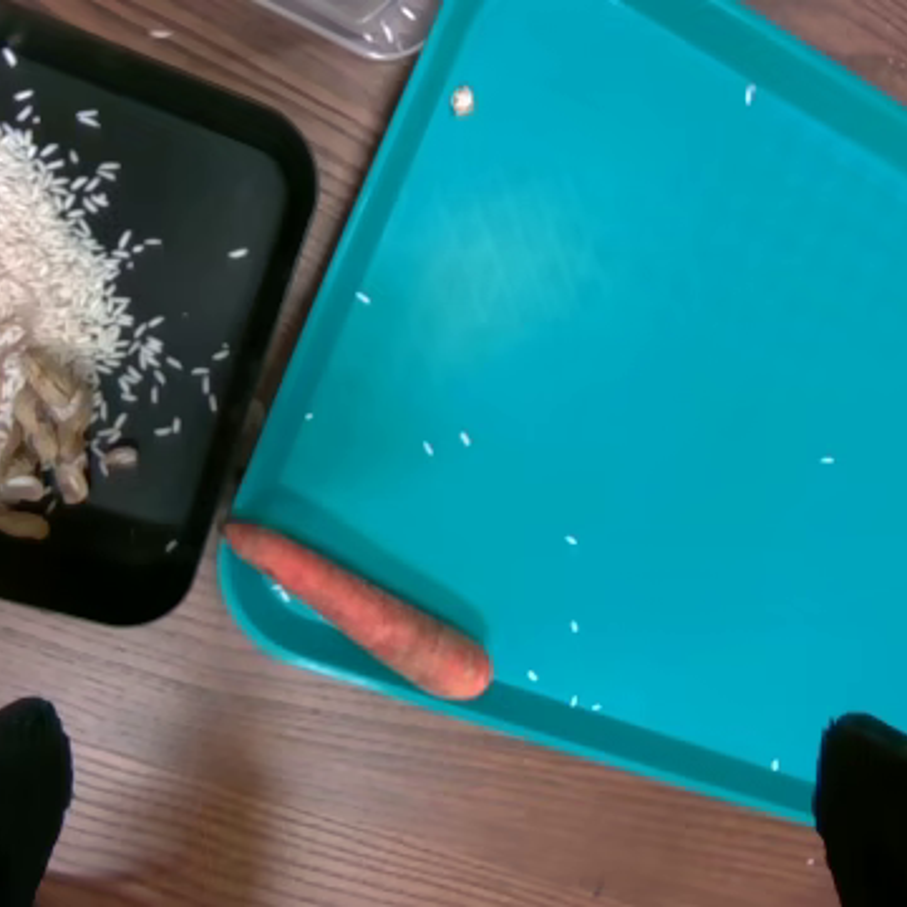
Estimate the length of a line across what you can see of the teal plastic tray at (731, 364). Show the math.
Real span ≈ 30.1 cm
Opposite edges: (599, 757), (878, 93)
Span in the image = √((878 − 599)² + (757 − 93)²) = 720 px
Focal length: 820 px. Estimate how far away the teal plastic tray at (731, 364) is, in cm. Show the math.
Depth = focal length × real span ÷ span in the image = 820 × 30.1 ÷ 720 = 34.3 cm
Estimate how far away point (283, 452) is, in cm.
31.9
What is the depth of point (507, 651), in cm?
36.1
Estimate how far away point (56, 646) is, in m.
0.33
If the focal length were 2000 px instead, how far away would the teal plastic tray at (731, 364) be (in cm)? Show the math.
Depth = focal length × real span ÷ span in the image = 2000 × 30.1 ÷ 720 = 83.6 cm
